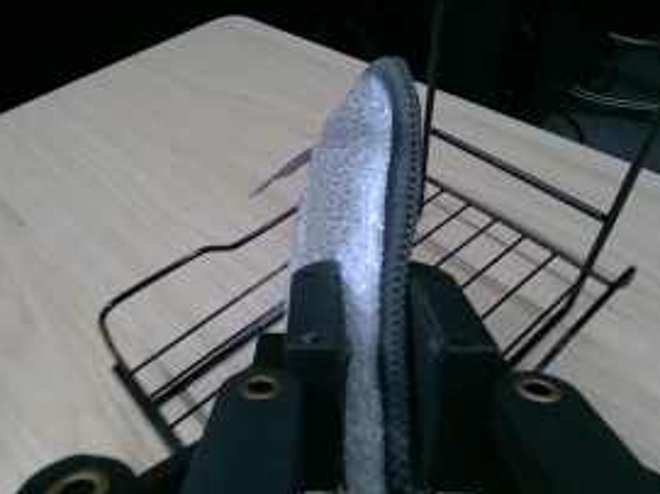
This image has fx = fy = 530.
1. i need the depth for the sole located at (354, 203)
11.5 cm
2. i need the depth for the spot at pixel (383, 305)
9.3 cm
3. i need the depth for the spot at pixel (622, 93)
165.2 cm
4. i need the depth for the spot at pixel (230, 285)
30.5 cm
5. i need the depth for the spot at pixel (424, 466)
7.8 cm
